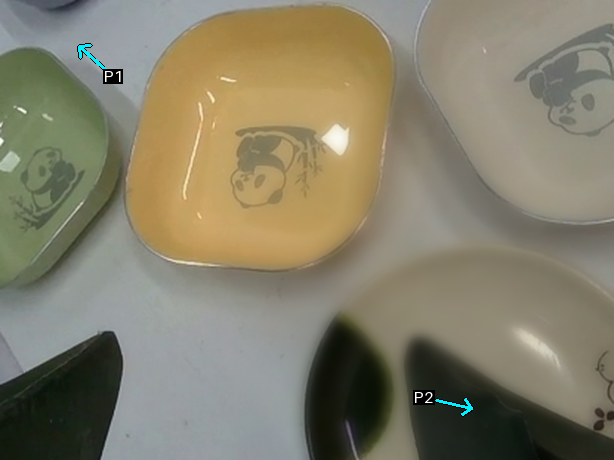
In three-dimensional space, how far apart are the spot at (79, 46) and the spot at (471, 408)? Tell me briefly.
Close to 40.1 cm.

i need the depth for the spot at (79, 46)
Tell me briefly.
Depth: 41.3 cm.

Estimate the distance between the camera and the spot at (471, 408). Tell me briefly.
9.8 cm from the camera.

